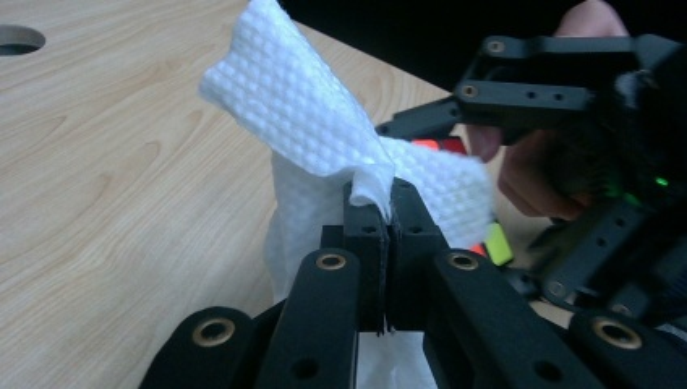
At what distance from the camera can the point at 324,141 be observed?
0.094 m

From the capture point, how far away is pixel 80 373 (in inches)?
6.18

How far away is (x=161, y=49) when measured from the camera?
33.1 cm

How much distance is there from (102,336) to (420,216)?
0.171 meters

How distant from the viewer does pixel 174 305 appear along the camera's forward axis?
0.186 m

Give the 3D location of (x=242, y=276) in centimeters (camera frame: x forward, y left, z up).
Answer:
(20.7, 6.0, -4.8)

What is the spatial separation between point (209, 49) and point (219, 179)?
0.177 metres

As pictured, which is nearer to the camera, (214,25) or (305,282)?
(305,282)

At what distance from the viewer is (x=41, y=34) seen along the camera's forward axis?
0.302m

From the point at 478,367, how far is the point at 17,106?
0.327 metres

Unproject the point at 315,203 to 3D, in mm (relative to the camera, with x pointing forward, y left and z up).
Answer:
(101, 8, -2)

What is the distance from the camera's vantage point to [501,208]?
1.018ft

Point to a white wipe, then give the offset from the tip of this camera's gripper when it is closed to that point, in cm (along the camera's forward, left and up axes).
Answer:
(308,122), offset (-2.1, 1.9, 2.6)

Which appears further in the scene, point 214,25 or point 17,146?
point 214,25

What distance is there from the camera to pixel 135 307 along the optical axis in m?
0.181

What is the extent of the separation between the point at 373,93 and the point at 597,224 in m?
0.290

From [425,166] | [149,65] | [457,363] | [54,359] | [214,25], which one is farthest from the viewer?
[214,25]

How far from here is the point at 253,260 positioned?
0.707ft
